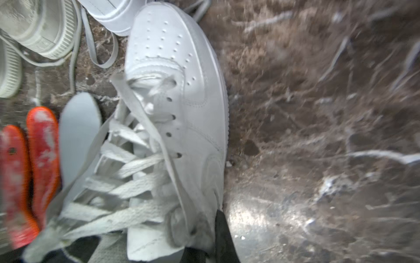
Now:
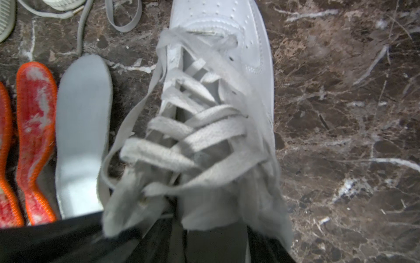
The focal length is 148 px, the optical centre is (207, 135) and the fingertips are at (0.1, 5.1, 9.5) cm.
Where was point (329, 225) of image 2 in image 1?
[315, 226]
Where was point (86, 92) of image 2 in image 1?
[81, 126]
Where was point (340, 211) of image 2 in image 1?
[323, 211]
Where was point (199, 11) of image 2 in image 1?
[143, 55]
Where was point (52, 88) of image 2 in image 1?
[55, 126]
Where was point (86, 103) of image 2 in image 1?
[82, 135]
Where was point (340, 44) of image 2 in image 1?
[300, 43]
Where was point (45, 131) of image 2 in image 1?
[52, 164]
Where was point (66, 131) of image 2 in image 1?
[68, 162]
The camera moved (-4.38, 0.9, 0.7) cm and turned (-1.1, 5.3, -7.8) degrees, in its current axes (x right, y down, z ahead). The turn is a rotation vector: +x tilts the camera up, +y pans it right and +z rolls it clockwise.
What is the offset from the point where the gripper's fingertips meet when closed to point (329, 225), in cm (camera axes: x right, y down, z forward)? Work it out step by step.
In image 1: (315, 226)
Lens distortion: small
With the camera's turn undone = (315, 226) rotated by (1.1, -5.3, 7.8) degrees = (282, 229)
Shift in x = 282 − 329 = -47 px
Pixels from centre = 282 − 207 = 75 px
Depth = (focal length × move right − pixels from centre × move ahead) ÷ shift = (148 × (-4.38) − 75 × 0.7) ÷ (-47) = (-648.24 − 52.5) ÷ (-47) = -700.74 ÷ (-47) = 14.9 cm
Right of the camera ≈ 12.4 cm
Down from the camera ≈ 8.6 cm
From the fingertips = (right, down, depth) − fingertips = (12.4, 8.6, 14.9) − (0.1, 5.1, 9.5) = (12.3, 3.5, 5.4) cm
If I closed now, would that point be between the fingertips? no
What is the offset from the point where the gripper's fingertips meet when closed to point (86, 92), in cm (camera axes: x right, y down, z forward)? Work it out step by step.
In image 1: (81, 126)
Lens distortion: small
With the camera's turn undone = (81, 126) rotated by (1.1, -5.3, 7.8) degrees = (58, 103)
Shift in x = 58 − 86 = -28 px
Pixels from centre = 58 − 207 = -149 px
Depth = (focal length × move right − pixels from centre × move ahead) ÷ shift = (148 × (-4.38) − (-149) × 0.7) ÷ (-28) = (-648.24 − (-104.3)) ÷ (-28) = -543.94 ÷ (-28) = 19.4 cm
Right of the camera ≈ -15.9 cm
Down from the camera ≈ -5.2 cm
From the fingertips = (right, down, depth) − fingertips = (-15.9, -5.2, 19.4) − (0.1, 5.1, 9.5) = (-16.0, -10.3, 9.9) cm
If I closed now, would that point be between the fingertips? no
